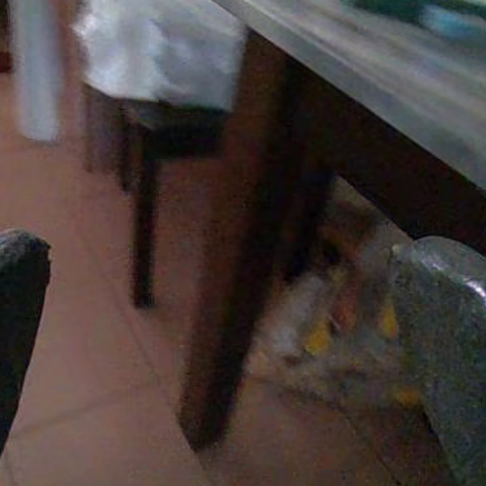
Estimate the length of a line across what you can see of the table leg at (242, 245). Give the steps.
Real span ~ 7.8 cm
Edges: (207, 237), (274, 253)
Span in pixels = sqrt((274 - 207)**2 + (253 - 237)**2) = 69 px
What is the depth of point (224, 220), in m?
0.54
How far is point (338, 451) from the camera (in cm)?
88.9
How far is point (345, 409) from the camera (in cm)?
94.3
